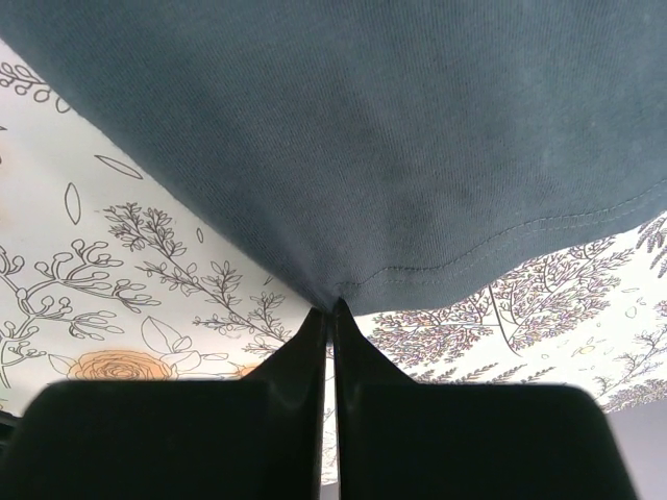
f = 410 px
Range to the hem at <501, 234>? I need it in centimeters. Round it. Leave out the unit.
13
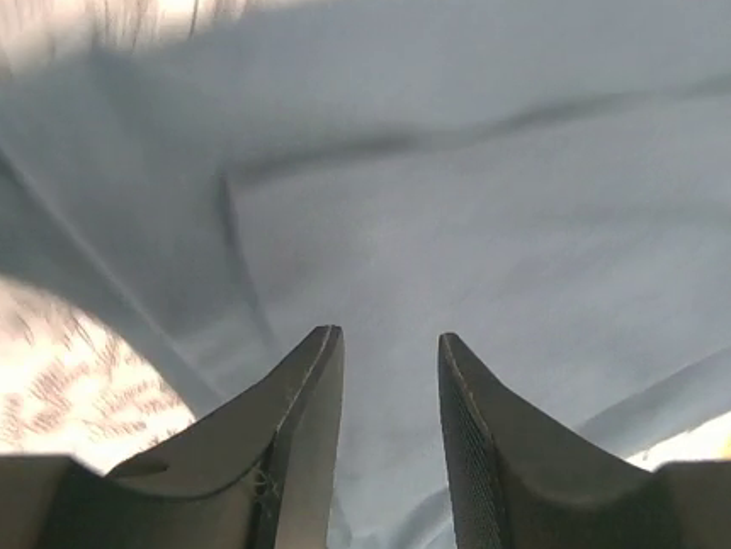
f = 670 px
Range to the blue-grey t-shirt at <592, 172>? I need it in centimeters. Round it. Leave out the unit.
20
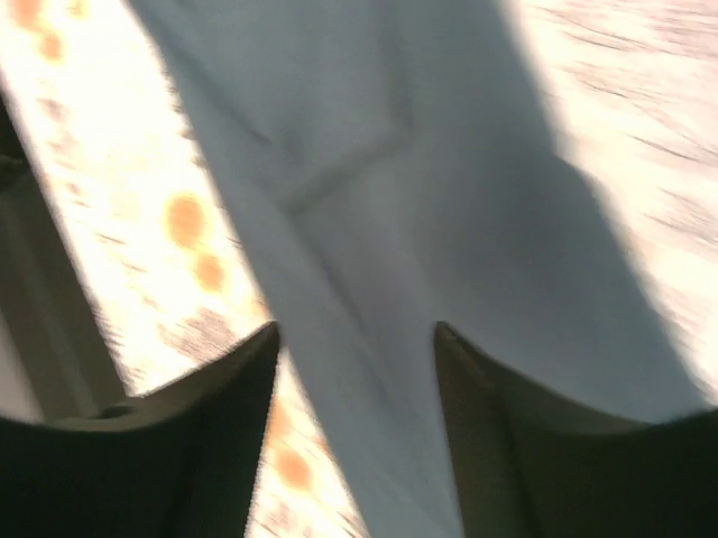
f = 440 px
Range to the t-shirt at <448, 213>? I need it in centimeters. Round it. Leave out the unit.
24
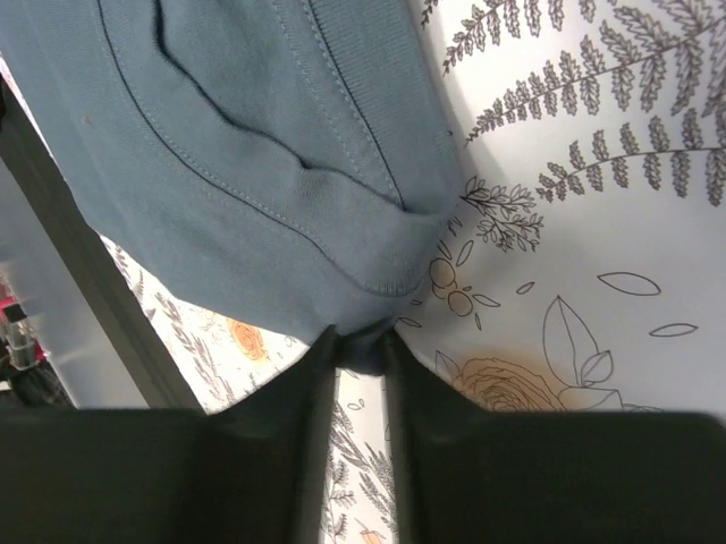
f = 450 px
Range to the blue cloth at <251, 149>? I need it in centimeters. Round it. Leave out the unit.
13
